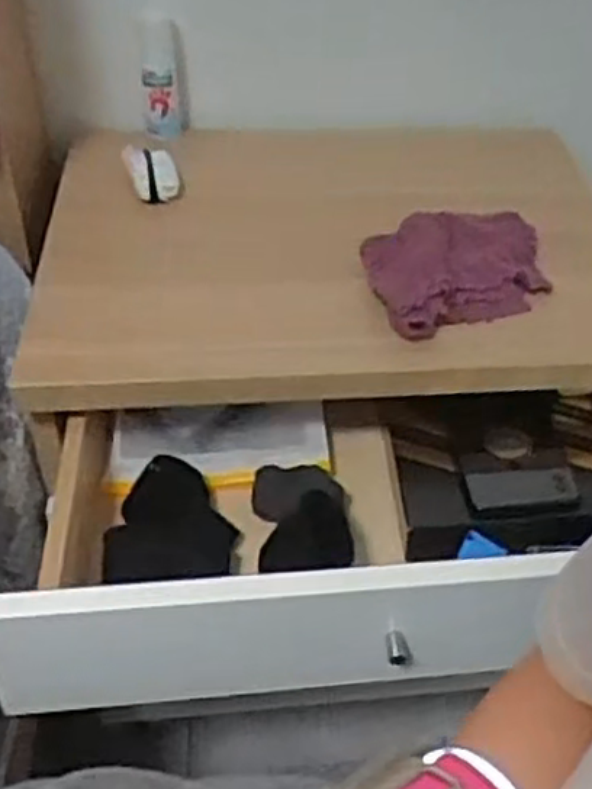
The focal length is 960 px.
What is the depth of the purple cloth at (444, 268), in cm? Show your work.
Edges: (368, 284), (538, 240)
True size ~ 14.7 cm
Size in pixels = sqrt((538 - 368)**2 + (284 - 240)**2) = 176 px
Depth = focal length * true size / size in pixels = 960 * 14.7 / 176 = 80.2 cm
